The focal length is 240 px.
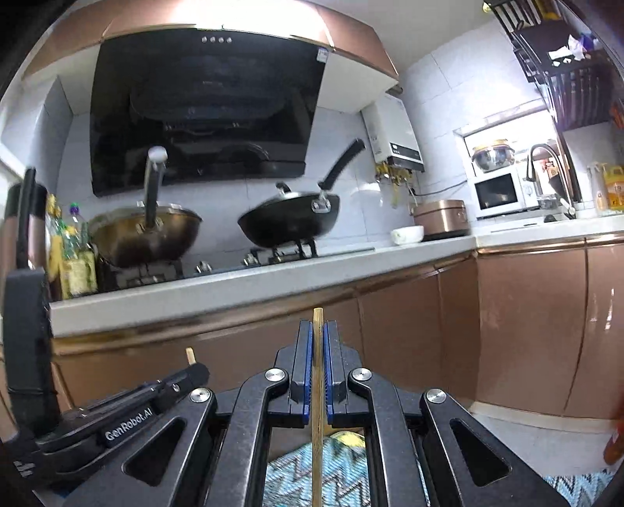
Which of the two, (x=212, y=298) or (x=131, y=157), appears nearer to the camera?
(x=212, y=298)

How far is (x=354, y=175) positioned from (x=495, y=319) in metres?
0.985

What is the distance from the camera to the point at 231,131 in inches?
29.28

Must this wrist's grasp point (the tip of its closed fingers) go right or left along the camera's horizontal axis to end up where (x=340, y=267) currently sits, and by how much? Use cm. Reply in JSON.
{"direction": "right", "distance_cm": 4.0}

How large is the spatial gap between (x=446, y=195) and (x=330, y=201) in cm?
108.3

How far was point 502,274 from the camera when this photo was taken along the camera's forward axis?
67.2cm

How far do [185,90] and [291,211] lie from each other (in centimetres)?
52.7

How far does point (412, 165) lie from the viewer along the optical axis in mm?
1280

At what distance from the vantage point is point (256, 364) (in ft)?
1.138

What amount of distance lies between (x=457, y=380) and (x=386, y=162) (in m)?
1.152

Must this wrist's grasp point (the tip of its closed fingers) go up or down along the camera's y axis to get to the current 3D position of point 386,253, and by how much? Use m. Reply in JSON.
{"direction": "up", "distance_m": 0.062}

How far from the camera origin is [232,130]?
743 millimetres

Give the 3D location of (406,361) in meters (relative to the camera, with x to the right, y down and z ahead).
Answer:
(0.217, 0.233, 0.524)

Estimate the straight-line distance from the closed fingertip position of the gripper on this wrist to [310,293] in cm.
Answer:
27.4

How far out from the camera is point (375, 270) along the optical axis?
471 millimetres

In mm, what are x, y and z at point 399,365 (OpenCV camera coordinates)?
(195, 235, 510)

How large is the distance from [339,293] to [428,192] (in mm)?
1325

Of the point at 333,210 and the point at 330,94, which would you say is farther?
the point at 330,94

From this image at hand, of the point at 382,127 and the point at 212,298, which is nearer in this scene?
the point at 212,298

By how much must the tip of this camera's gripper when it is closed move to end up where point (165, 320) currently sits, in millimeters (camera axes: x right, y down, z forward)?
(-212, 40, 152)

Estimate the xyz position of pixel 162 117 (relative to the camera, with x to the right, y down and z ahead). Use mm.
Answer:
(-472, -451, 518)

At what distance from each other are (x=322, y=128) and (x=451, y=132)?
0.840m

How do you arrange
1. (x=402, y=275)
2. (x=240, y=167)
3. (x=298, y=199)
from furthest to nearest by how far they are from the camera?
(x=240, y=167)
(x=298, y=199)
(x=402, y=275)

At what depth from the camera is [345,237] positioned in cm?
115.9

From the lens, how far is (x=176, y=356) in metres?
0.287

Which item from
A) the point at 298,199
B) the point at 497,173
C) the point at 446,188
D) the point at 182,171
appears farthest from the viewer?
the point at 446,188

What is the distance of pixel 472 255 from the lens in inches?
29.43
